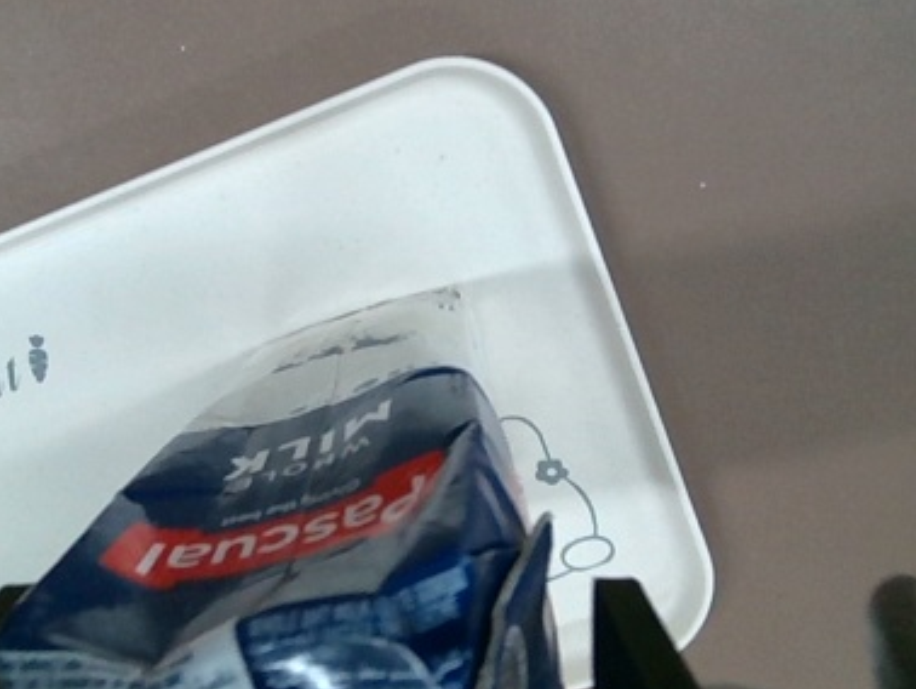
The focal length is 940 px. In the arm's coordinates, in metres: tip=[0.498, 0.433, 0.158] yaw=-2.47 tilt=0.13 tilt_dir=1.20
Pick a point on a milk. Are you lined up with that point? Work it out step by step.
Milk: at (284, 571)
Spot straight below the gripper: (322, 597)
Gap right in the image ≈ 0.001 m
Gap up in the image ≈ 0.024 m
Image right, in the arm's axes = (cos(yaw), sin(yaw)) = (cos(-2.47), sin(-2.47)) = (-0.783, -0.622)
Image up, in the arm's axes = (-sin(yaw), cos(yaw)) = (0.622, -0.783)
Move = gap right × image right + gap up × image up = 0.001 × (-0.783, -0.622) + 0.024 × (0.622, -0.783) = (0.014, -0.019) m
New position = tip + move = (0.498, 0.433) + (0.014, -0.019) = (0.512, 0.414) m
Distance to move = √(0.014² + (-0.019)²) = 0.024 m
Lined up (within 0.02 m)? 0.024 ≥ 0.02, so no
